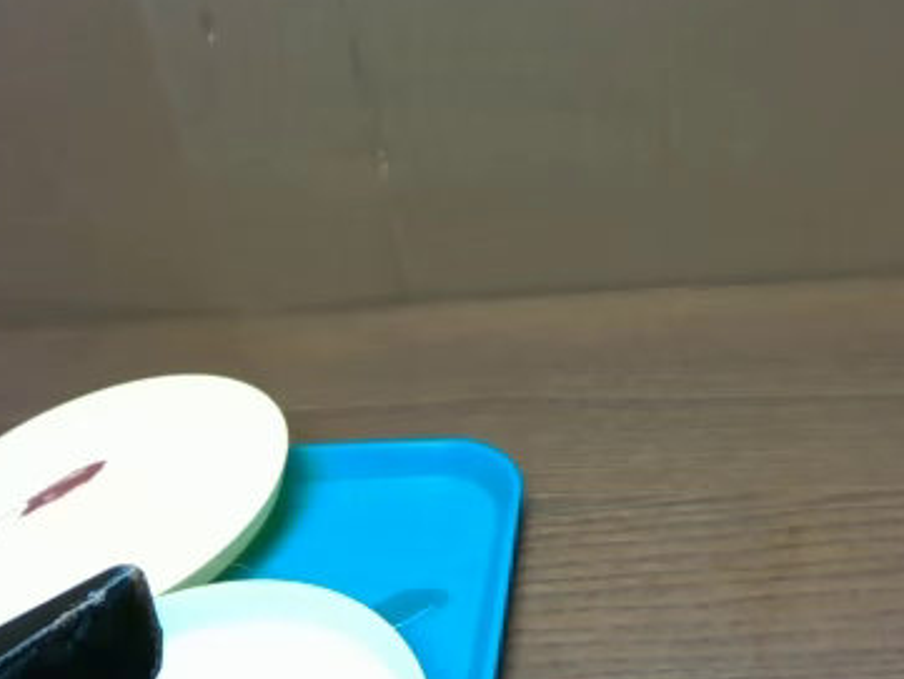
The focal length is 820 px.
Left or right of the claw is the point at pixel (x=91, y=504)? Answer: left
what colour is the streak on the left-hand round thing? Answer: The streak is dark red.
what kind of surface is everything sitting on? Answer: It's a brown wood-grain surface, with a plain grey-brown panel behind it.
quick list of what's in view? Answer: Two pale round dishes, a blue tray and a dark gripper finger at the lower left.
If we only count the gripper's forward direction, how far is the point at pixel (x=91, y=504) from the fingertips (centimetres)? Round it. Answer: 27 cm
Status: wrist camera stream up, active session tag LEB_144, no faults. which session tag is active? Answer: The active session tag is LEB_144.
